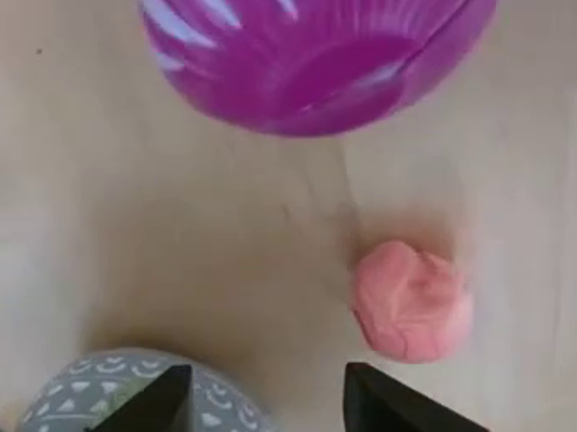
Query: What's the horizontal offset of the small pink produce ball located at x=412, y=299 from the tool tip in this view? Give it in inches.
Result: right by 1.6 inches
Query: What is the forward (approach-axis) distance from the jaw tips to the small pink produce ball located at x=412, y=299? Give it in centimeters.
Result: 3.5 centimeters
